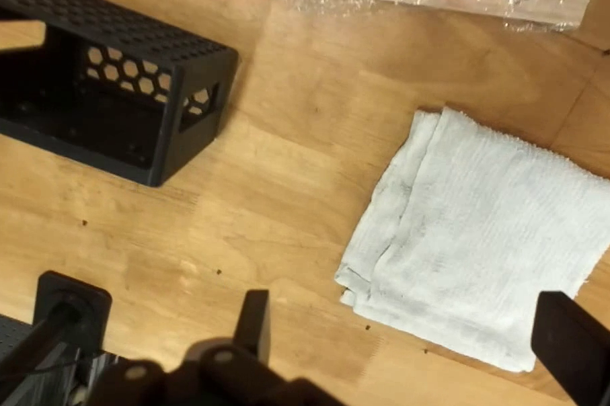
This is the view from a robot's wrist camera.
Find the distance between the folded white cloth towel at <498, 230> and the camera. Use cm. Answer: 43.6
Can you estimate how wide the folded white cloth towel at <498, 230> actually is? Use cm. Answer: 20.4
